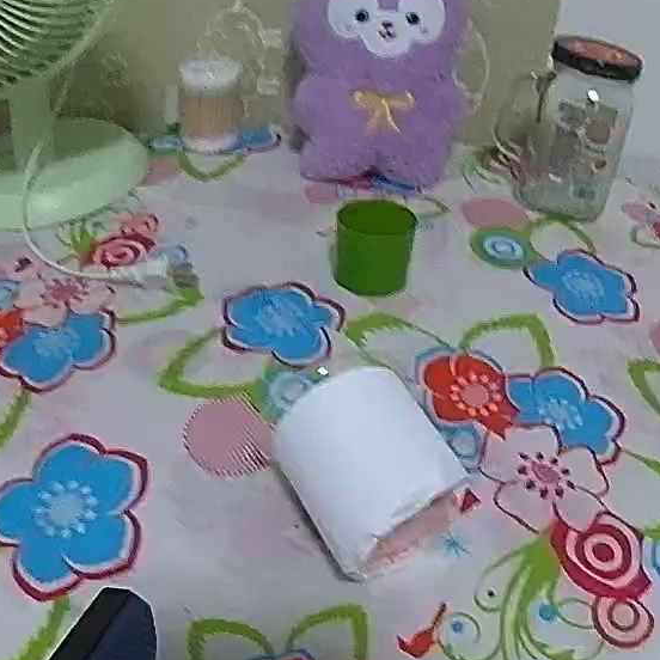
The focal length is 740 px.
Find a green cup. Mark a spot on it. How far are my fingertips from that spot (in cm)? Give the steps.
Where the fingertips would meet: pixel (421, 587), depth ~ 13.1 cm
Green cup: pixel (371, 228), depth ~ 47.2 cm
Ahead = object depth - fingertip depth = 47.2 - 13.1 = 34.1 cm
Right of the fingertips ~ -3.3 cm
Down from the fingertips ~ -14.4 cm
Total distance = sqrt(ahead**2 + right**2 + down**2) = sqrt(34.1**2 + (-3.3)**2 + (-14.4)**2) = 37.2 cm
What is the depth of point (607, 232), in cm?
58.4
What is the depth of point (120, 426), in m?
0.362
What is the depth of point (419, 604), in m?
0.313
